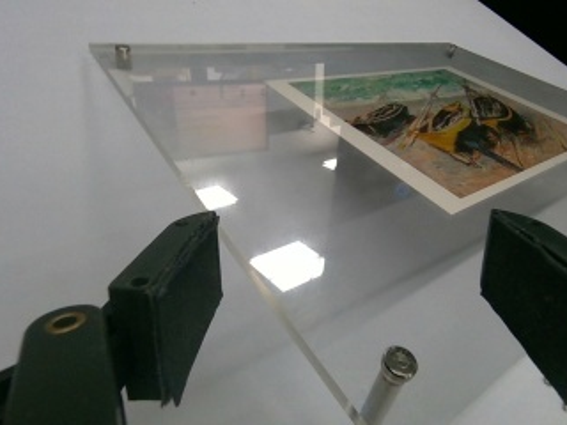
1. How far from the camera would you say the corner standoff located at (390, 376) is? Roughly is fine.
7 cm
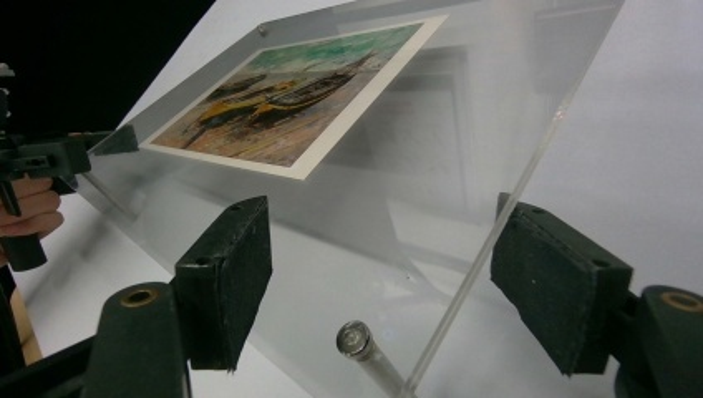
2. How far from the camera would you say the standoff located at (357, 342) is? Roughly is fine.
7 cm
